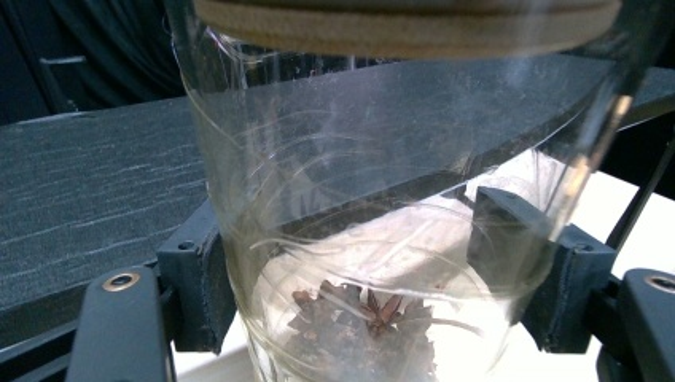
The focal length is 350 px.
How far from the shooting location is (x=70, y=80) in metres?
1.245

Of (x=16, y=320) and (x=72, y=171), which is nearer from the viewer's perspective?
(x=16, y=320)

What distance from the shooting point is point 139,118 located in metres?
0.239

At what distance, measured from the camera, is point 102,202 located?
0.147m

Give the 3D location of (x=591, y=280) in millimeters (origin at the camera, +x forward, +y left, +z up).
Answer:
(71, -53, -19)

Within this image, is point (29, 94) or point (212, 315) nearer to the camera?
point (212, 315)

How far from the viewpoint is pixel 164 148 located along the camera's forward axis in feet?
0.635

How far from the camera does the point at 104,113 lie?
25.1 cm

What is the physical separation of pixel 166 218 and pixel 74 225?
3.6cm

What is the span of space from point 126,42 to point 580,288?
84.75 inches

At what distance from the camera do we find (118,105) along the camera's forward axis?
184.1cm

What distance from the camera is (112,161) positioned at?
0.181m

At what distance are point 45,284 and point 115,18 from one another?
2.060 m

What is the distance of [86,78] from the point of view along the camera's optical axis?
67.62 inches

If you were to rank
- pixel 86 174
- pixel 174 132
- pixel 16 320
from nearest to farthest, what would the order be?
pixel 16 320
pixel 86 174
pixel 174 132

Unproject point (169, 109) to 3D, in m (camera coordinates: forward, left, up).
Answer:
(0.255, 0.125, 0.061)

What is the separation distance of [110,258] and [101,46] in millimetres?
2048
